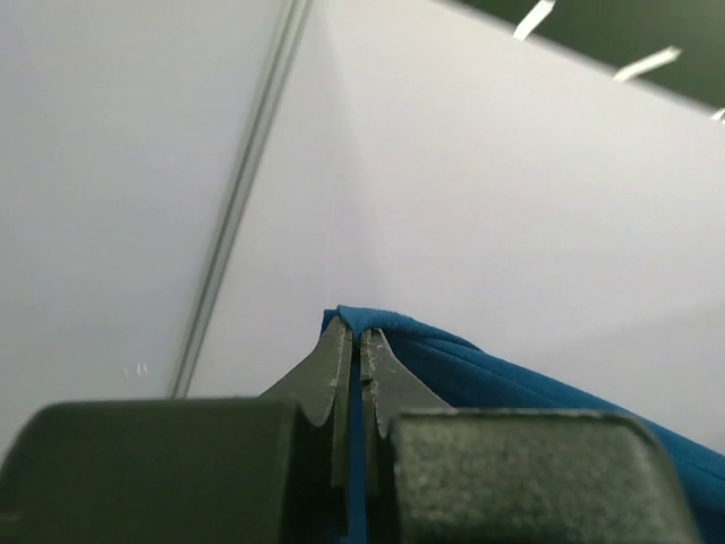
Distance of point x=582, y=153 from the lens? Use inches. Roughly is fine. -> I'd estimate 28 inches.
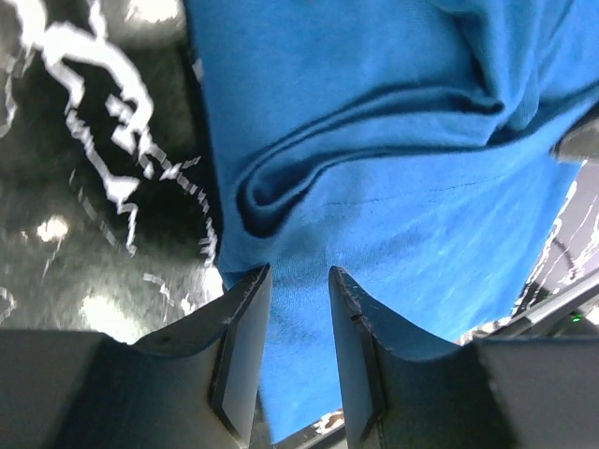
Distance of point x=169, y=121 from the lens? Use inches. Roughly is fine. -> I'd estimate 4 inches.
